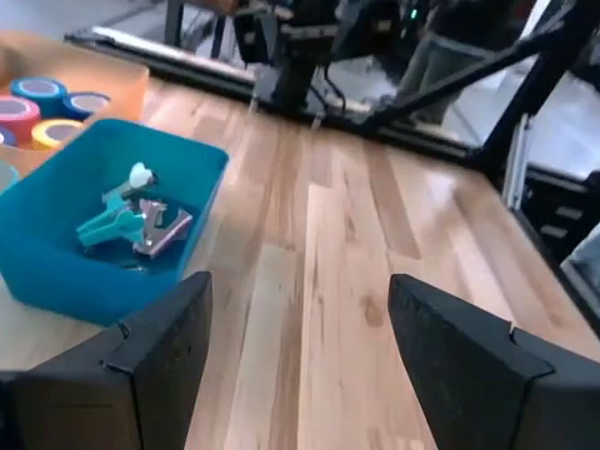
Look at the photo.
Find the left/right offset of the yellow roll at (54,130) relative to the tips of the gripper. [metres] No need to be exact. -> About 0.23 metres to the left, I think.
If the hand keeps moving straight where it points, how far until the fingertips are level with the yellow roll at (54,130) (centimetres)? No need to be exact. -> About 33 centimetres along the axis.
